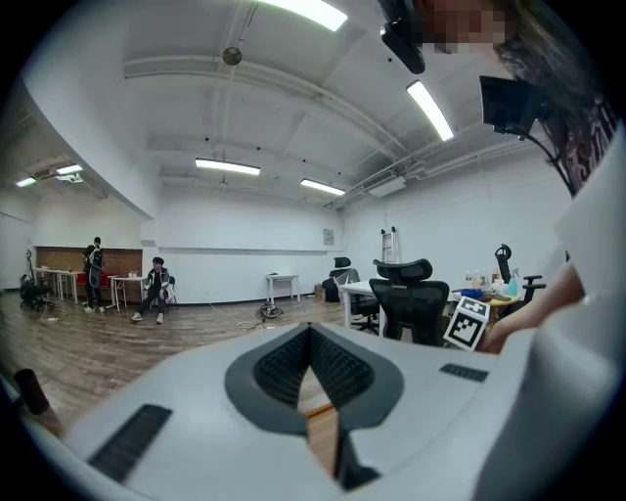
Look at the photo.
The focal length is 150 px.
### Is pixel <323, 284> nearer to the camera than pixel <197, 312>, or the other way round? Answer in JSON.
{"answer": "pixel <197, 312>"}

### Estimate how far from the lens pixel <322, 209> is. Answer in m. Round it. Answer in JSON.
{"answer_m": 5.1}

### is pixel <445, 278> closer than 2 metres to the camera
Answer in JSON.
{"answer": false}

